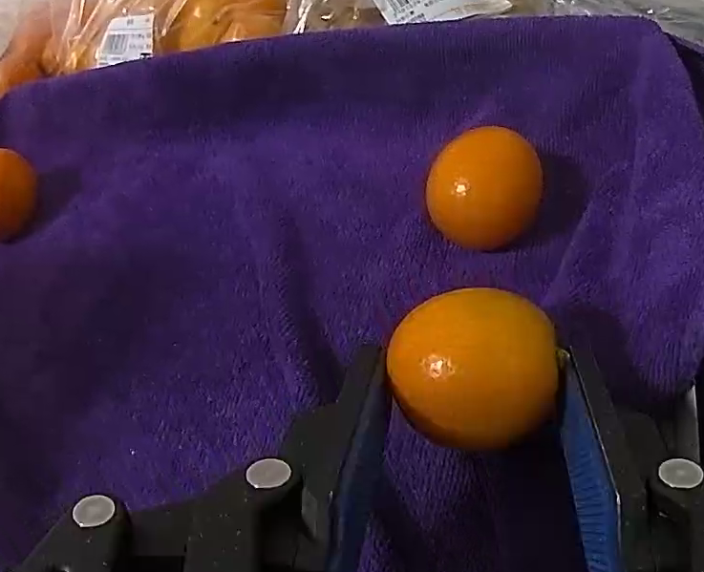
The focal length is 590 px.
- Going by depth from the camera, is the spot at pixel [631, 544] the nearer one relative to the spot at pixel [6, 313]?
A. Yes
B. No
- A.
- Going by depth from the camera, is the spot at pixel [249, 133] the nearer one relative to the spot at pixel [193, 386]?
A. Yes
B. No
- B.
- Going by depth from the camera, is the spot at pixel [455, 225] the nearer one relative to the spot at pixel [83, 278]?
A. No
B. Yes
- B.
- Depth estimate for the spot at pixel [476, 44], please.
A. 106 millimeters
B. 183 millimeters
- B.
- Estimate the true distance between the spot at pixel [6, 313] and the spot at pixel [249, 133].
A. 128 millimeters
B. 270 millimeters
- A.
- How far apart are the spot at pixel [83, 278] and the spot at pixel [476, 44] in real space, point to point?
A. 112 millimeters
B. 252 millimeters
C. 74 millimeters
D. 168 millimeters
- D.
